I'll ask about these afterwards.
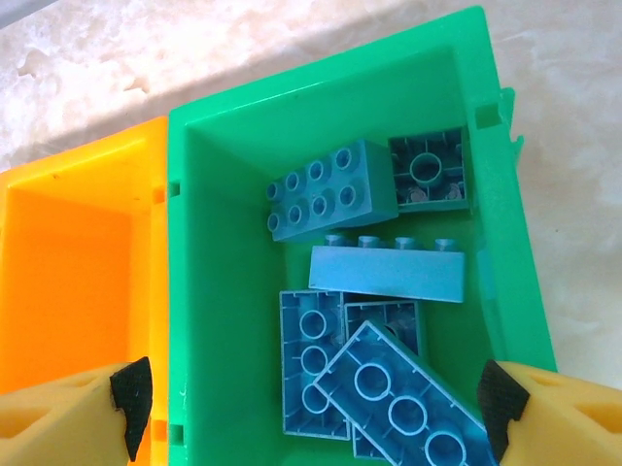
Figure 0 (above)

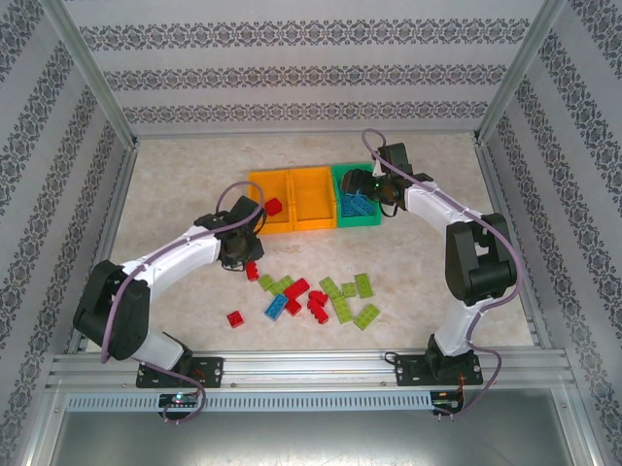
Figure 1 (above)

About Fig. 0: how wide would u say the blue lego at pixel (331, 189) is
32 mm.
